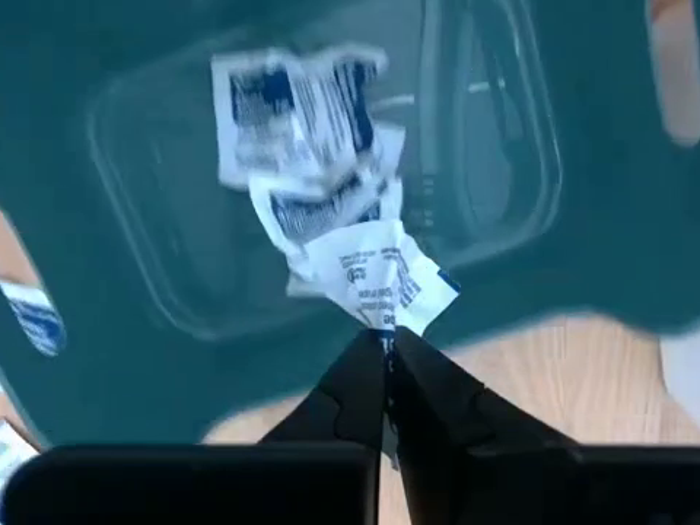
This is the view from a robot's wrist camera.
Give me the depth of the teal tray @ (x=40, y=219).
Roughly 14.7 centimetres.
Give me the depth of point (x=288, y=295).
Roughly 19.6 centimetres.
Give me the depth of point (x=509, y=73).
Roughly 17.9 centimetres.
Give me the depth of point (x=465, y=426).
Roughly 6.2 centimetres.
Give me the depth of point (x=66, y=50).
Roughly 14.6 centimetres.
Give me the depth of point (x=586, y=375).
Roughly 21.4 centimetres.
